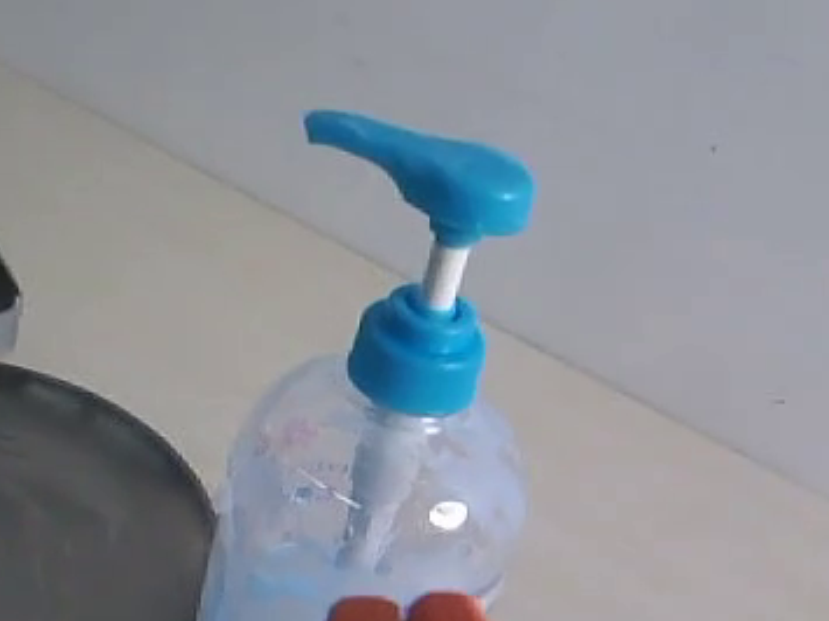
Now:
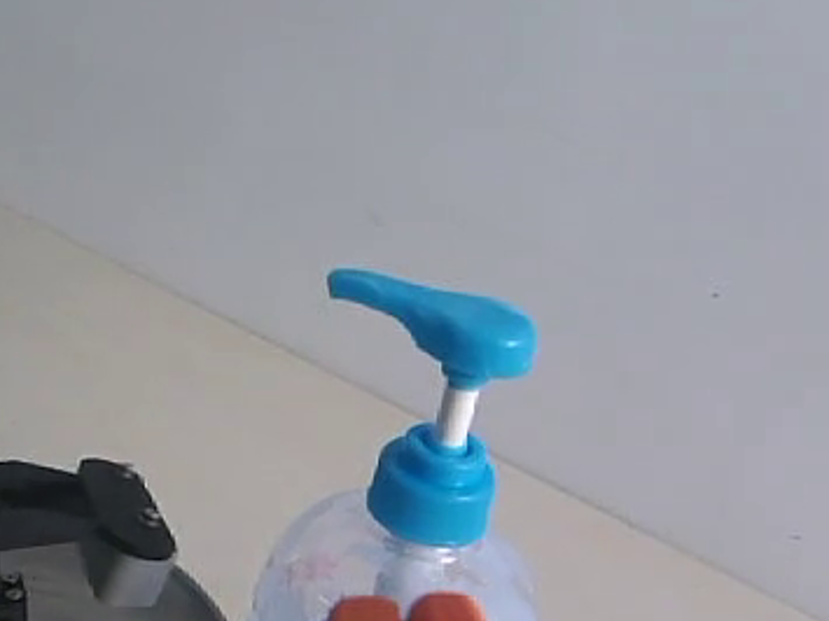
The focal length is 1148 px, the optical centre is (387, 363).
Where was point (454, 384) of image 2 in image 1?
[442, 240]
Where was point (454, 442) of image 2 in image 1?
[441, 305]
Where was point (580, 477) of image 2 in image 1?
[560, 333]
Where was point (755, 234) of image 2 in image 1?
[755, 78]
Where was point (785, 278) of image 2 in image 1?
[784, 126]
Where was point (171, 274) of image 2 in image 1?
[133, 115]
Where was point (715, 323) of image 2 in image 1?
[708, 173]
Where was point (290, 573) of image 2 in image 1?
[265, 441]
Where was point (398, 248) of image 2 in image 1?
[374, 90]
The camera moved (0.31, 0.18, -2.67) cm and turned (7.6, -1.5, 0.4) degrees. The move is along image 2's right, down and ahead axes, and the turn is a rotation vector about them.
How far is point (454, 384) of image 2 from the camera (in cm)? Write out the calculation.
Match in image 1: (442, 240)
Lens distortion: small
Corrected for the turn = (442, 240) rotated by (-7.6, 1.5, -0.4) degrees = (472, 392)
Parallax in x = 472 − 454 = 18 px
Pixels from centre = 472 − 387 = 85 px
Depth = (focal length × move right − pixels from centre × move ahead) ÷ parallax = (1148 × 0.31 − 85 × (-2.67)) ÷ 18 = (355.88 − (-226.95)) ÷ 18 = 582.83 ÷ 18 = 32.4 cm
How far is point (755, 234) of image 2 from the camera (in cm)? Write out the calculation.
Match in image 1: (755, 78)
Lens distortion: small
Corrected for the turn = (755, 78) rotated by (-7.6, 1.5, -0.4) degrees = (778, 231)
Parallax in x = 778 − 755 = 23 px
Pixels from centre = 778 − 387 = 391 px
Depth = (focal length × move right − pixels from centre × move ahead) ÷ parallax = (1148 × 0.31 − 391 × (-2.67)) ÷ 23 = (355.88 − (-1043.97)) ÷ 23 = 1399.85 ÷ 23 = 60.9 cm
